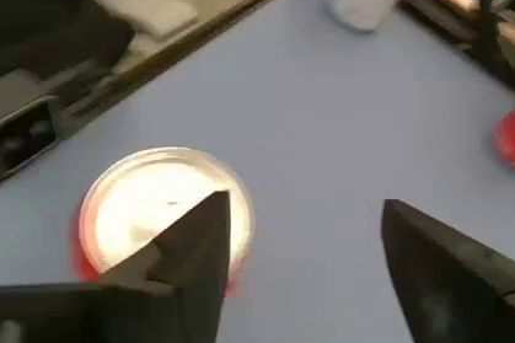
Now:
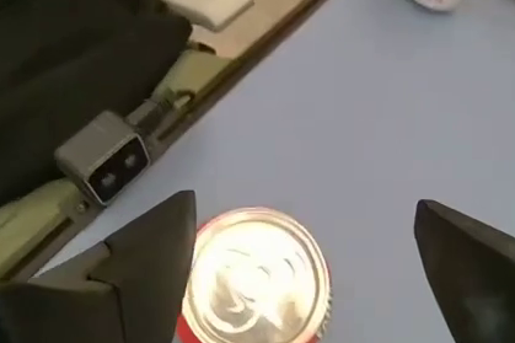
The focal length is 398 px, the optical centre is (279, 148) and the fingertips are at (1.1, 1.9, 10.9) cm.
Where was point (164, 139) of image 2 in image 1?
[79, 117]
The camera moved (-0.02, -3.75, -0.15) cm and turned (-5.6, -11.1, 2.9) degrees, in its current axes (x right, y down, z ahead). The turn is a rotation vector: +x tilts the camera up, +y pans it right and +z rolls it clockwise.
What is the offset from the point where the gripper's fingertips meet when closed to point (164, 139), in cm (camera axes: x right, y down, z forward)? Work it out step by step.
Same point in image 1: (79, 117)
Lens distortion: small
Corrected for the turn = (79, 117) rotated by (5.6, 11.1, -2.9) degrees = (164, 89)
Parallax in y = 89 - 139 = -50 px
Pixels from centre = 89 - 148 = -59 px
Depth = (focal length * move down - pixels from centre * move ahead) / parallax = (398 * (-3.75) - (-59) * (-0.15)) / (-50) = (-1492.5 - 8.85) / (-50) = -1501.35 / (-50) = 30.0 cm
Right of the camera = (x - centre x) * depth / focal length = (164 - 279) * 30.0 / 398 = -8.7 cm
Down from the camera = (y - centre y) * depth / focal length = (139 - 148) * 30.0 / 398 = -0.7 cm
Offset = (right, down, depth) - fingertips = (-8.7, -0.7, 30.0) - (1.1, 1.9, 10.9) = (-9.8, -2.6, 19.1) cm
Would the fingertips close on that exact spot? no
